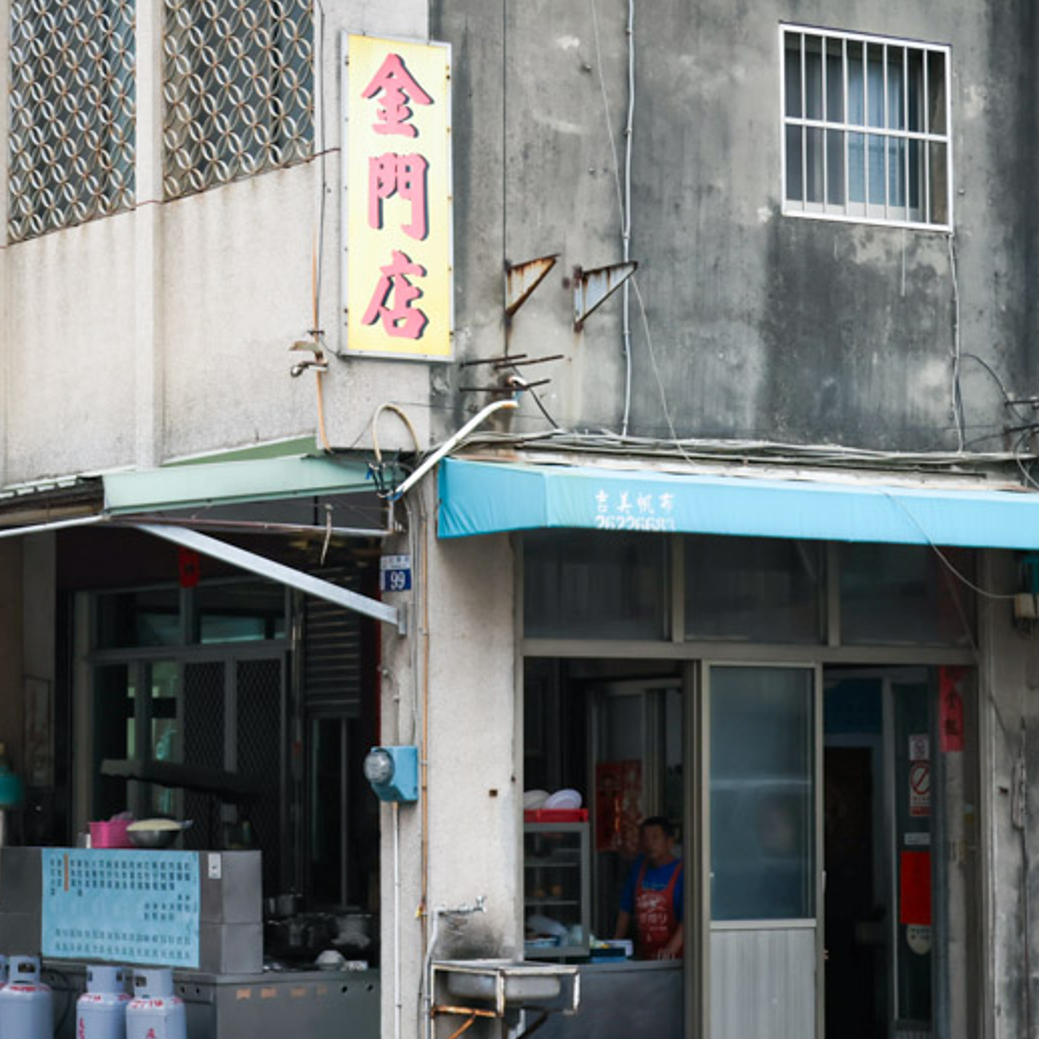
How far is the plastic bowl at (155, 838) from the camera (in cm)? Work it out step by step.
Endpoints: (128, 835), (183, 834)
True span ≈ 34.7 cm
Span in pixels = √((183 - 128)² + (835 - 834)²) = 55 px
Focal length ≈ 2460 px
Distance = focal length · true span / span in pixels = 2460 · 34.7 / 55 = 1552.0 cm
